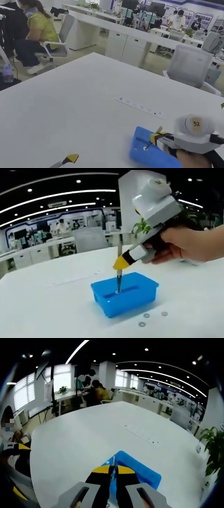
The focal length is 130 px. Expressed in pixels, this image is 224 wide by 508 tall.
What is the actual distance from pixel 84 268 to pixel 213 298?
2.065 ft

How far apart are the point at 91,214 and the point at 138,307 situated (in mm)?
5167

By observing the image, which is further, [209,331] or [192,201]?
[192,201]

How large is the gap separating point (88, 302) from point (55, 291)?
0.582 ft

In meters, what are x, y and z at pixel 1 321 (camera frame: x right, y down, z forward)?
(-0.380, 0.198, 0.287)

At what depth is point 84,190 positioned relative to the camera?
4.297 metres

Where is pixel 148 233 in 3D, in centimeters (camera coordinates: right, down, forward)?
(6.1, -3.6, 21.7)

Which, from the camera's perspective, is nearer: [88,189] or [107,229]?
[107,229]

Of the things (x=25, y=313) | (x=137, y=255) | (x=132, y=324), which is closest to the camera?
(x=137, y=255)

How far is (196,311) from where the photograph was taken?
0.933 feet

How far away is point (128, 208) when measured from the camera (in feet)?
11.501

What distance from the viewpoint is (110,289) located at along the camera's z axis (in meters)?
0.409

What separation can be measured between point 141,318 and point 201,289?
27.0 cm

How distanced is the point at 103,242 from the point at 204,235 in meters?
1.738

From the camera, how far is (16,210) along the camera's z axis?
4213mm

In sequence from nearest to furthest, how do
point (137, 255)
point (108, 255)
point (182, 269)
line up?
point (137, 255) < point (182, 269) < point (108, 255)

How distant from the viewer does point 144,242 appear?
8.78 inches

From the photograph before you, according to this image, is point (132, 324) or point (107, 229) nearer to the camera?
point (132, 324)

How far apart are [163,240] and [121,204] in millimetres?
3862

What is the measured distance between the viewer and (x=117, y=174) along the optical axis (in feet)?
11.529

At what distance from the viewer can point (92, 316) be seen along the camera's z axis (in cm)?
31.2

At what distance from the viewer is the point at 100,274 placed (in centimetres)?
59.3

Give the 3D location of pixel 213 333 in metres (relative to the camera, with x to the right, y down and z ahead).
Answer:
(0.238, 0.164, 0.195)
